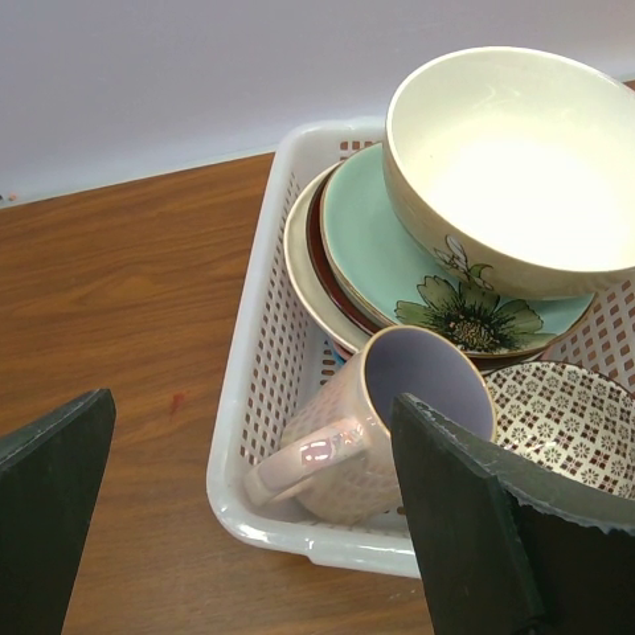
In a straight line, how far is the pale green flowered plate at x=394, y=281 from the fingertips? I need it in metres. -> 0.228 m.
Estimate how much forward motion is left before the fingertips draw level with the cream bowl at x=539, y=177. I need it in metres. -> 0.219 m.
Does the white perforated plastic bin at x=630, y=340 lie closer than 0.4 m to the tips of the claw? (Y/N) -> Y.
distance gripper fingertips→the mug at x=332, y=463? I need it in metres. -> 0.119 m.
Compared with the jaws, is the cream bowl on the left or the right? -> Right.
